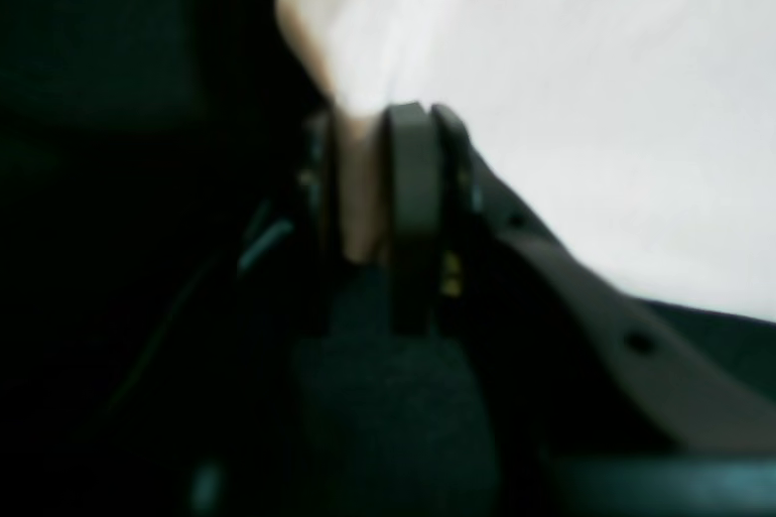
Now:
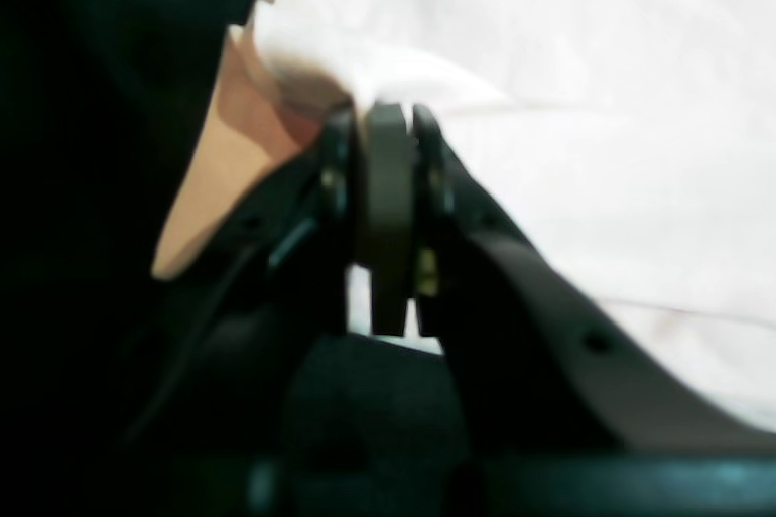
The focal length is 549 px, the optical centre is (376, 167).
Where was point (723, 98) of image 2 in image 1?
out of view
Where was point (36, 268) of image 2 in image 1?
out of view
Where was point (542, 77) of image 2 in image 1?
out of view
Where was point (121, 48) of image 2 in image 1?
out of view
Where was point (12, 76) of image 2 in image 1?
out of view
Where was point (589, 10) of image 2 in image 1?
out of view
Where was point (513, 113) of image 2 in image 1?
out of view
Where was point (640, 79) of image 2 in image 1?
out of view
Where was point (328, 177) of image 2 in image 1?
on the gripper
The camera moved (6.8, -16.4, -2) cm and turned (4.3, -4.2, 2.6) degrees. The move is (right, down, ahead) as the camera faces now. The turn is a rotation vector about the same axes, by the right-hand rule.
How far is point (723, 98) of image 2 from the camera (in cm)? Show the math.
In image 1: out of view, so can't triangulate
Estimated depth ~ 17.0 cm
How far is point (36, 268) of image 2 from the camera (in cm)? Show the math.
In image 1: out of view, so can't triangulate
Estimated depth ~ 15.7 cm
